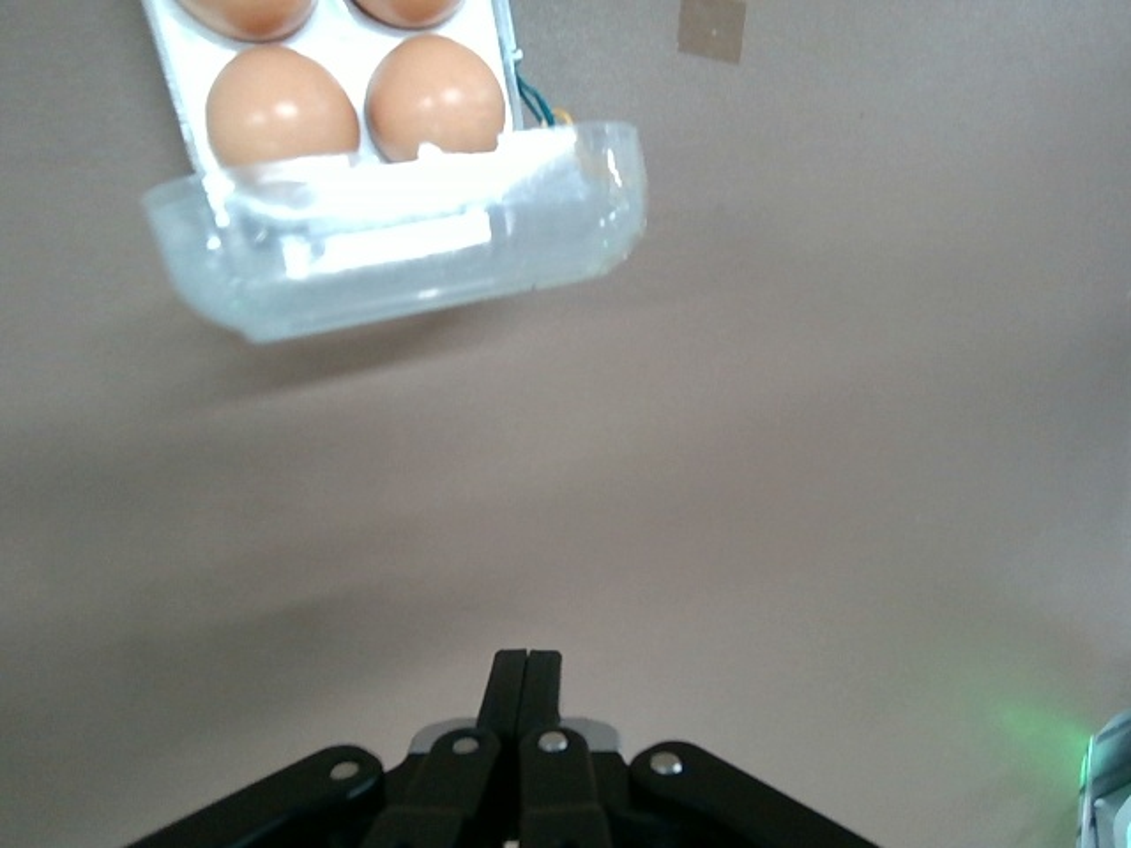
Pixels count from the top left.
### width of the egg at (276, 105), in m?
Somewhere near 0.04 meters.

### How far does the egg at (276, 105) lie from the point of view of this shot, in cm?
Approximately 19 centimeters.

